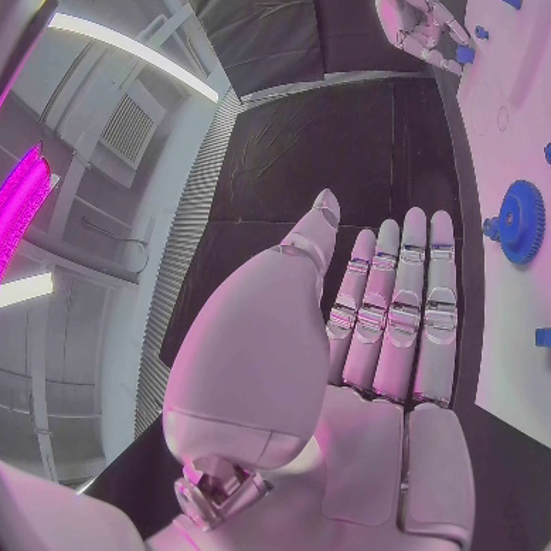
Input: Which of the spot at [428, 199] and the spot at [300, 125] is the camera farther from? Answer in a sentence.
Output: The farther one is the spot at [300, 125].
Input: Based on this photo, what's the distance between the spot at [140, 367] and the spot at [408, 191]? Answer in a sentence.
Output: It's about 70.7 inches.
Input: In the actual world, the spot at [295, 150] is how far from the spot at [300, 125]? Tell me briefly.
Output: Best guess: 6.1 inches.
Input: I'd like to know the distance between the spot at [428, 199] and the spot at [428, 85]. Tell me briefly.
Output: Somewhere around 24.7 inches.
